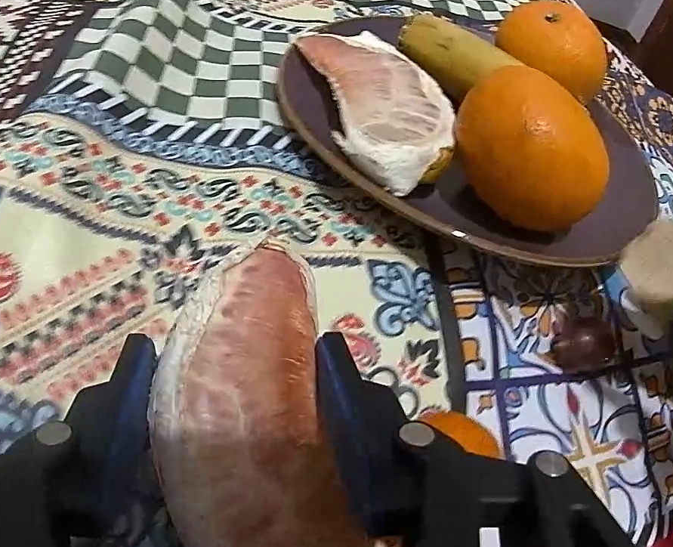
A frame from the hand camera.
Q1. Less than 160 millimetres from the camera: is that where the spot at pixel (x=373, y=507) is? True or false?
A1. true

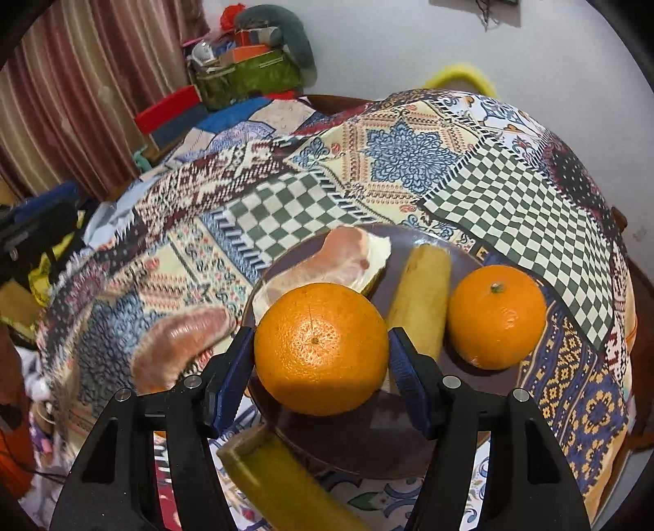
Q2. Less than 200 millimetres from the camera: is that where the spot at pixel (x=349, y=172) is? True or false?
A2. false

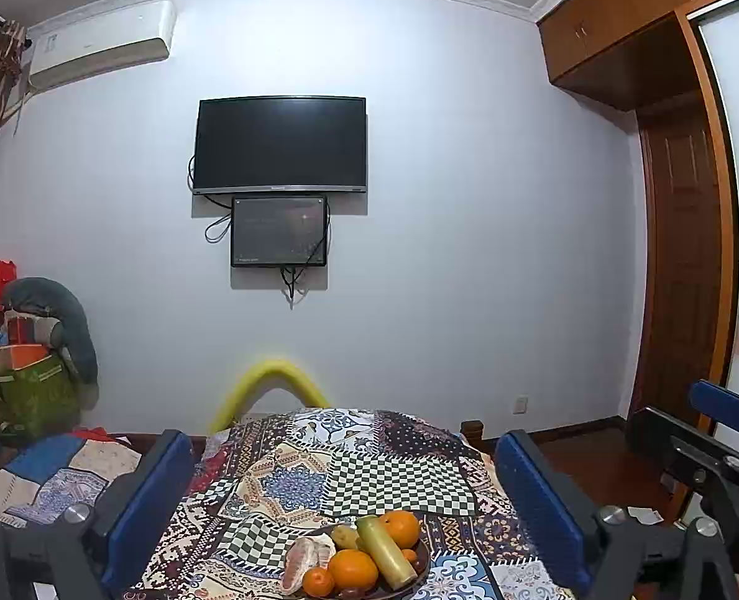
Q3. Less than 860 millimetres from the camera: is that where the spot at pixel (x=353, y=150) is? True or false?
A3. false

